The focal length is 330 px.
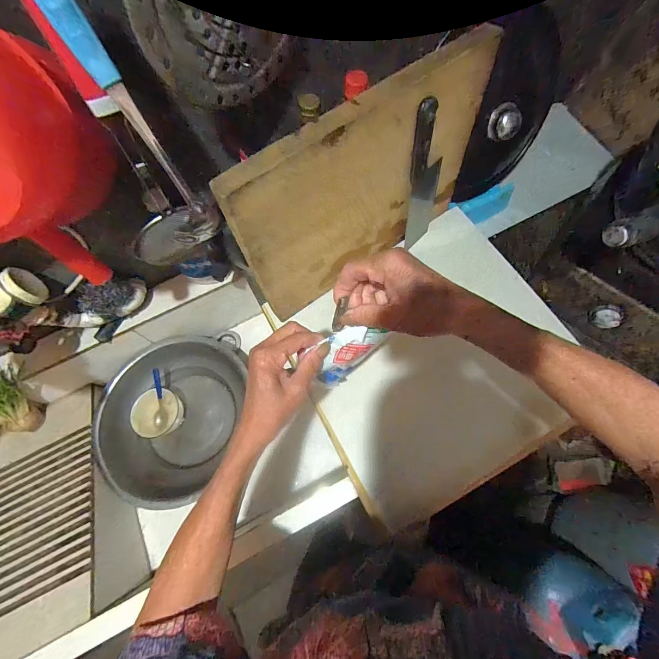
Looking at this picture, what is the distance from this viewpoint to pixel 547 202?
784mm

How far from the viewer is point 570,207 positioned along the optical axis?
0.727 meters

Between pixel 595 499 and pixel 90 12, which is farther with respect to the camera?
pixel 595 499

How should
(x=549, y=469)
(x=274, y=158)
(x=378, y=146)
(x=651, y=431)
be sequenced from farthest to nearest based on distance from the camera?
(x=549, y=469) > (x=378, y=146) > (x=274, y=158) > (x=651, y=431)

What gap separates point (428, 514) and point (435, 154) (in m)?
0.586

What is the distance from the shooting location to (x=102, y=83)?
29.1 centimetres

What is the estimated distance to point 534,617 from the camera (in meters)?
0.762

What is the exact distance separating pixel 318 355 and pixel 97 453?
0.637 meters

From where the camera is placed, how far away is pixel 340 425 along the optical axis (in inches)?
22.26

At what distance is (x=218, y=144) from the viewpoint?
0.510 meters

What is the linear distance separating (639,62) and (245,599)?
4.488 ft

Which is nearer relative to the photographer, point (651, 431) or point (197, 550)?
point (651, 431)

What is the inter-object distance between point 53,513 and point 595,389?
906 mm

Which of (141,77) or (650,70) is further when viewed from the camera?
(650,70)

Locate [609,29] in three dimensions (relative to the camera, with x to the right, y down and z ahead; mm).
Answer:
(654, -702, 764)

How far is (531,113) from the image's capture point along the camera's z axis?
0.687 metres

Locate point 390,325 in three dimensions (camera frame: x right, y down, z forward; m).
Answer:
(0.054, -0.003, 0.288)

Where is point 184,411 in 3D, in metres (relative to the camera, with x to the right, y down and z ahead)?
(-0.351, 0.198, 0.791)

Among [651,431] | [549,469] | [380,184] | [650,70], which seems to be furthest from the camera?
[549,469]

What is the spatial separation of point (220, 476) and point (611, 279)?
76.1cm

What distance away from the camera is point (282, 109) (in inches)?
20.37

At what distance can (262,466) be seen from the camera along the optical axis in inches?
30.01

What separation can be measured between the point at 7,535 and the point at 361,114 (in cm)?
96.8
